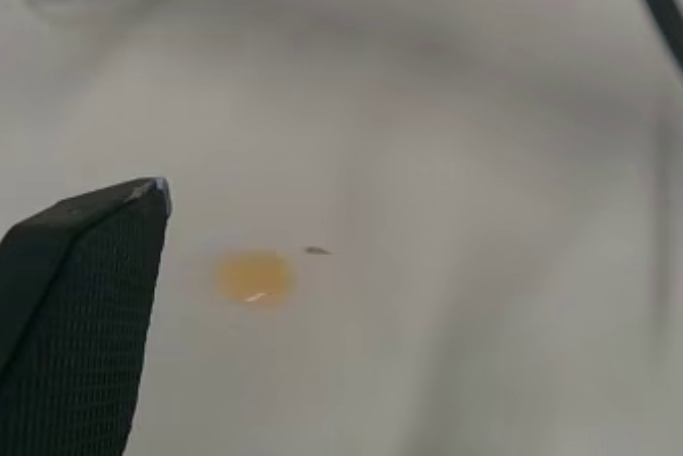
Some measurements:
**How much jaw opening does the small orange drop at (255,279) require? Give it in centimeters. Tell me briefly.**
Side to side, the width of the small orange drop at (255,279) is about 1.8 centimeters.

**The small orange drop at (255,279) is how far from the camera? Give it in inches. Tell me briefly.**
In this image, the depth of the small orange drop at (255,279) is roughly 7.6 inches.

